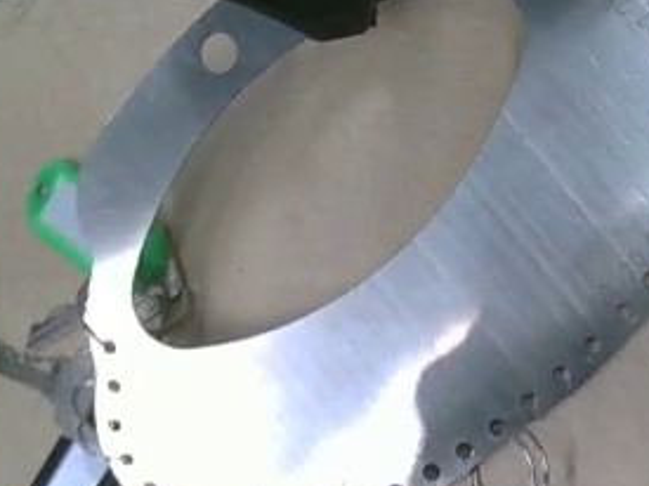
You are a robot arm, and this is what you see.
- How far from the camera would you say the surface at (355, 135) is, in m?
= 0.255
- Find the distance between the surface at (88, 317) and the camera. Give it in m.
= 0.260
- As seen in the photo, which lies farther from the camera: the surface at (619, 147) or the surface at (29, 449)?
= surface at (29, 449)
